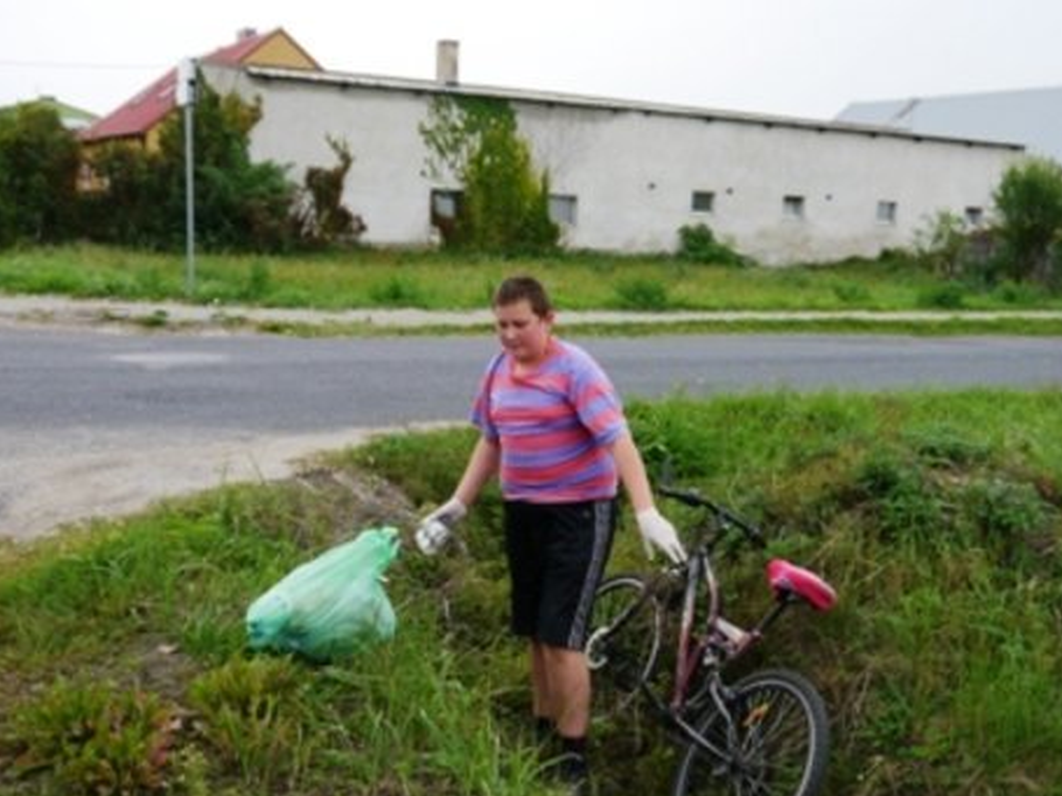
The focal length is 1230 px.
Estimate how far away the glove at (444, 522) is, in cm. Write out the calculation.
Edge pixels: (463, 502), (418, 549)
Real size ≈ 18.4 cm
Size in pixels = √((463 − 418)² + (549 − 502)²) = 65 px
Distance = focal length × real size ÷ size in pixels = 1230 × 18.4 ÷ 65 = 348.2 cm
